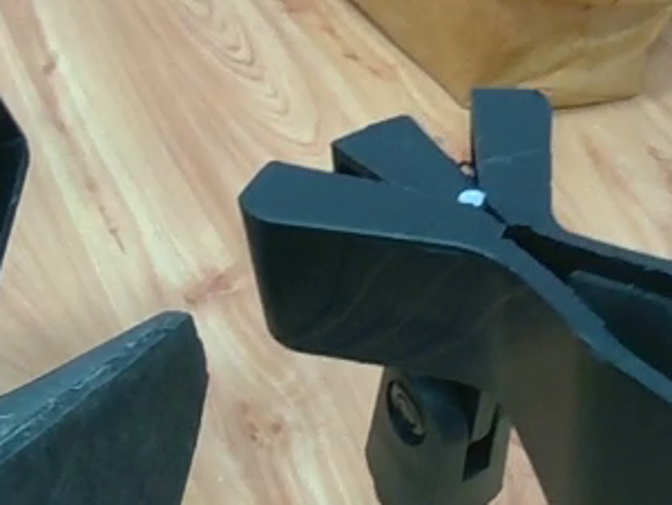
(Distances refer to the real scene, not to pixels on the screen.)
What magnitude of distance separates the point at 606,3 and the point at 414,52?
0.133 metres

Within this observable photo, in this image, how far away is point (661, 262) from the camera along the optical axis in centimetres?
10.8

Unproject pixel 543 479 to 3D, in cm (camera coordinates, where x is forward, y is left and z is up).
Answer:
(12.1, -2.7, -2.9)

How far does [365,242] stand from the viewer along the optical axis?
125mm

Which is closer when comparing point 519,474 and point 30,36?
point 519,474

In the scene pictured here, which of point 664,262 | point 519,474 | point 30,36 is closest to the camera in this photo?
point 664,262

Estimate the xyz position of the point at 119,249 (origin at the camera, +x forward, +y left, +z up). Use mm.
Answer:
(534, 112, 2)

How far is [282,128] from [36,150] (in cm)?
14.0

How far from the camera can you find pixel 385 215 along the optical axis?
0.126m

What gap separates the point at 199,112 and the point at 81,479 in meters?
0.512

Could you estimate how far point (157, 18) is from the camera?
666 millimetres

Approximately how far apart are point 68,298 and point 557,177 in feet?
0.933

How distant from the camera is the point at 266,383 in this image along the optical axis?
18.85 inches

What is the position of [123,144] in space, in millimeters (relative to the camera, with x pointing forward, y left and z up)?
(587, 121, 64)

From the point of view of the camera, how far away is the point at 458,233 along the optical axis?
0.398ft

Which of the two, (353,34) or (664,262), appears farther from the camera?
(353,34)

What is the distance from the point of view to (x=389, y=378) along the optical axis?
157 mm

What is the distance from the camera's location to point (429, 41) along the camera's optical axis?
608 millimetres

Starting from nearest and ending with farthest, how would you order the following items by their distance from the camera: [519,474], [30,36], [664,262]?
1. [664,262]
2. [519,474]
3. [30,36]

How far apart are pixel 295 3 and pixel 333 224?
58.2cm

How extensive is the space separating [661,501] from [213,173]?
48.5 cm

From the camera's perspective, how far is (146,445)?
0.421 feet

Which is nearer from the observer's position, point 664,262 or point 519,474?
point 664,262
